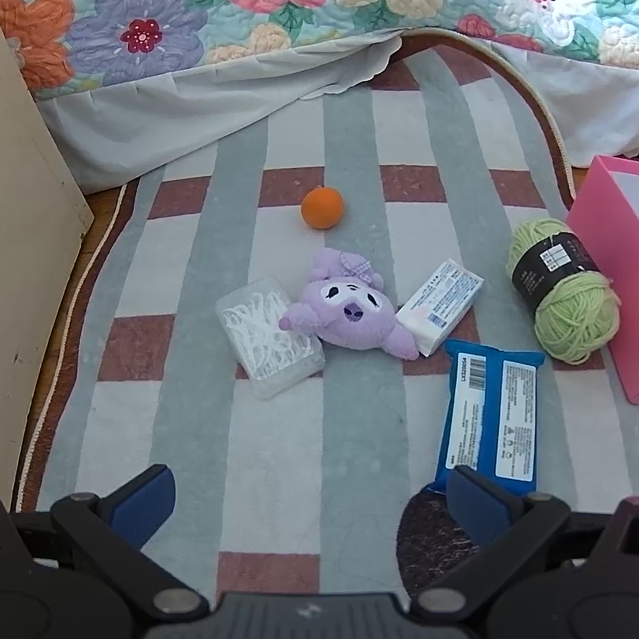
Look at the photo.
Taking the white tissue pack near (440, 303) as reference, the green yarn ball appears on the right side in the photo.
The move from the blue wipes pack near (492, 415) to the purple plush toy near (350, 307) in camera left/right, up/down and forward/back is 4.0 inches left, 3.1 inches up and 1.4 inches forward.
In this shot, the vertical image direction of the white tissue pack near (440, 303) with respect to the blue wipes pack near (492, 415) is up.
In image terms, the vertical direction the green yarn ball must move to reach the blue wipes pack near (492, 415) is down.
